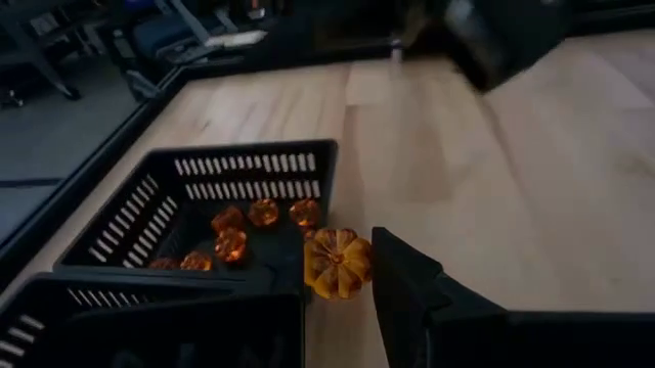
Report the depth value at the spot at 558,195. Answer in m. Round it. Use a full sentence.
Seen from the camera, the spot at 558,195 lies at a depth of 0.22 m.
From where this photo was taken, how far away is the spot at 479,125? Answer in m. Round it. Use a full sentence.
Measured from the camera, the spot at 479,125 is 0.29 m away.
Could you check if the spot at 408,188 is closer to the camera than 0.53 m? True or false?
True
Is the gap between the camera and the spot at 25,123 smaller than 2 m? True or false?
False
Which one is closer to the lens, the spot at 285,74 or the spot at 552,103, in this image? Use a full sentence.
Out of the spot at 285,74 and the spot at 552,103, closest to the camera is the spot at 552,103.
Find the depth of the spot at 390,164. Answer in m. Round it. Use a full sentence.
The distance between the lens and the spot at 390,164 is 0.27 m.
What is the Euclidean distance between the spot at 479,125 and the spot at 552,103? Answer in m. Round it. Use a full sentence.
In the real scene, the spot at 479,125 and the spot at 552,103 are separated by 0.07 m, point to point.
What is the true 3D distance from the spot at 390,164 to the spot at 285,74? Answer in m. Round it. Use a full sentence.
Taking depth into account, the spot at 390,164 and the spot at 285,74 are 0.24 m apart.
